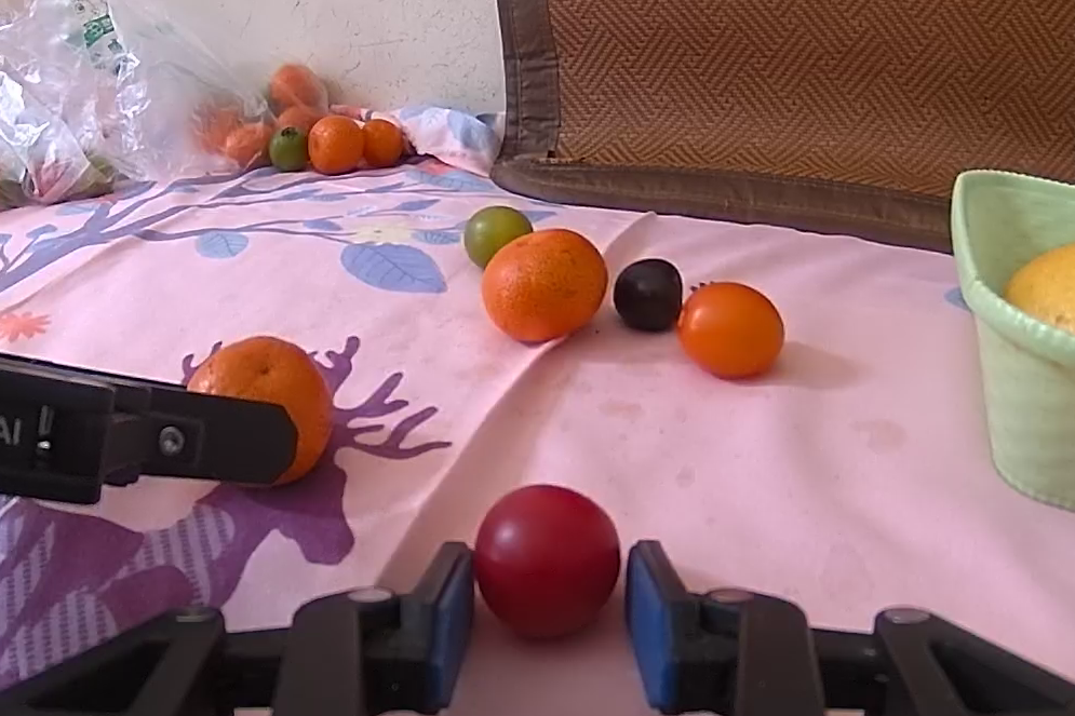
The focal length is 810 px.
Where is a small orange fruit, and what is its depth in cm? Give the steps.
Position in the image: (542, 289)
Edges: (484, 305), (606, 265)
Span in pixels = √((606 − 484)² + (305 − 265)²) = 128 px
Actual span ≈ 4.1 cm
Depth = focal length × actual span ÷ span in pixels = 810 × 4.1 ÷ 128 = 25.9 cm
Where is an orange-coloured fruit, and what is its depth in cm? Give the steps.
Position in the image: (260, 367)
Edges: (225, 346), (322, 453)
Span in pixels = √((322 − 225)² + (453 − 346)²) = 144 px
Actual span ≈ 3.6 cm
Depth = focal length × actual span ÷ span in pixels = 810 × 3.6 ÷ 144 = 20.2 cm
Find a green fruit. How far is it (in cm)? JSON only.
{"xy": [495, 216], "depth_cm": 30.6}
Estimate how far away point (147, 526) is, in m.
0.18
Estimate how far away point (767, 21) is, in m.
0.41
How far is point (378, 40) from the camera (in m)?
0.51
